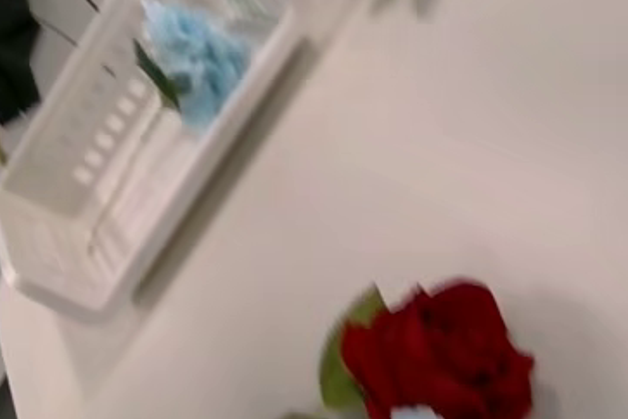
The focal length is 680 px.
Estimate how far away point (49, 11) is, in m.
2.244
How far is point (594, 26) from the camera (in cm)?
38.4
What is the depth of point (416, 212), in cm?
42.9
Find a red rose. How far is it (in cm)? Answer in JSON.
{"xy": [457, 352], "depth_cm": 29.9}
